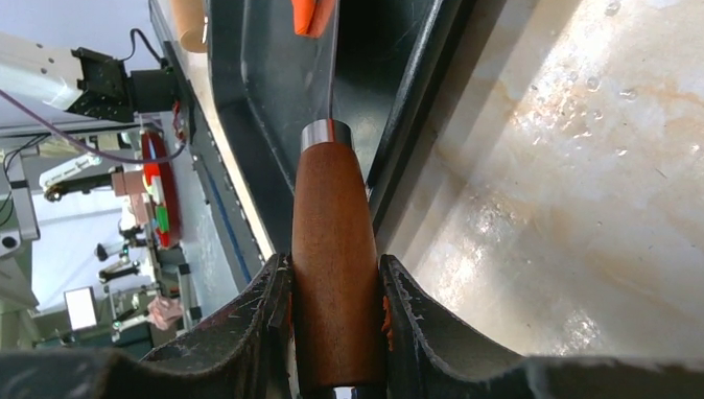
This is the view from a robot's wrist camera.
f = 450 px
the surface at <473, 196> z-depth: 14.8 centimeters
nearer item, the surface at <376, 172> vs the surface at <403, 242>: the surface at <376, 172>
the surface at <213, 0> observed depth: 32.2 centimeters
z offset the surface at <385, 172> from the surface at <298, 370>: 3.9 centimeters
